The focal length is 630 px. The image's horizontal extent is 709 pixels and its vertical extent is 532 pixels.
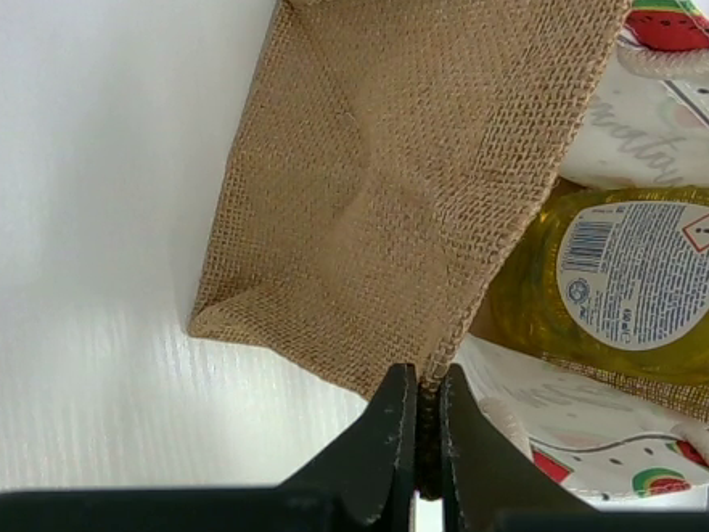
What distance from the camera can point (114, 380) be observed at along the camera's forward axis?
0.223m

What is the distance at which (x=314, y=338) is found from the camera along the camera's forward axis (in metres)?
0.187

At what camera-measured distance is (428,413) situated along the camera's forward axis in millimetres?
109

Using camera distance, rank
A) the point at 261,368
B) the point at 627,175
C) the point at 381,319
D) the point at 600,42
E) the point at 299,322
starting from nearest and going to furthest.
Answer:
1. the point at 600,42
2. the point at 381,319
3. the point at 299,322
4. the point at 261,368
5. the point at 627,175

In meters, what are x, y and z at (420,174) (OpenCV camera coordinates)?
(0.017, -0.023, 0.159)

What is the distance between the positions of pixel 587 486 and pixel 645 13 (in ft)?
0.471

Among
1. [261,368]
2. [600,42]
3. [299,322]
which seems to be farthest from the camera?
[261,368]

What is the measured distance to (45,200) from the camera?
0.678ft

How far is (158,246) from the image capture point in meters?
0.228

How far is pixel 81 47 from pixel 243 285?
0.091 meters

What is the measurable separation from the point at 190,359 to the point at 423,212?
0.407 ft

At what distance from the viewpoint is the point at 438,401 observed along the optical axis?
116 millimetres

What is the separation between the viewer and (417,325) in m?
0.148

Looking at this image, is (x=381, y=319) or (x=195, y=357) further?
(x=195, y=357)

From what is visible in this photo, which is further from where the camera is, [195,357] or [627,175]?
[627,175]

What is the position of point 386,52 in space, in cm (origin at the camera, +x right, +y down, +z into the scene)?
(1.0, -6.2, 18.6)

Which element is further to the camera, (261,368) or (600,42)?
(261,368)

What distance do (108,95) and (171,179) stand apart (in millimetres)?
33

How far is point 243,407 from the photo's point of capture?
0.253 m

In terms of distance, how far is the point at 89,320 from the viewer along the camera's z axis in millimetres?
217

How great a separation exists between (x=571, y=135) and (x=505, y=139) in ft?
0.052

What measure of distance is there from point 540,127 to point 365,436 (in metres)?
0.075

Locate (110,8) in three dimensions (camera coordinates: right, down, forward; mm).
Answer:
(-77, -82, 213)
